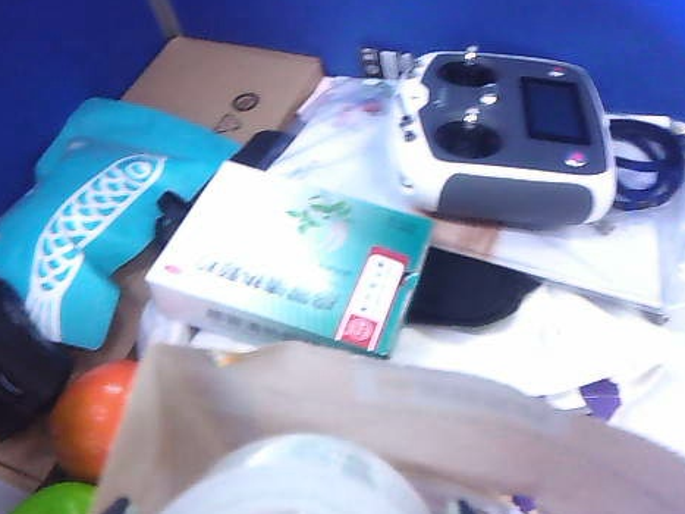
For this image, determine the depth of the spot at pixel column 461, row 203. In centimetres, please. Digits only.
44.6
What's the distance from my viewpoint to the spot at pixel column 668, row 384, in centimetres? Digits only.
42.4
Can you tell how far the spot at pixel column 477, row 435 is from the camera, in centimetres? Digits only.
17.0
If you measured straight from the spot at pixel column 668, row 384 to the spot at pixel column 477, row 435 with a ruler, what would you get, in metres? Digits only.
0.309
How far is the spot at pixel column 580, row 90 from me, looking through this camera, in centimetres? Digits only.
50.3
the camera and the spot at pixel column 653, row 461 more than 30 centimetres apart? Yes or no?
no
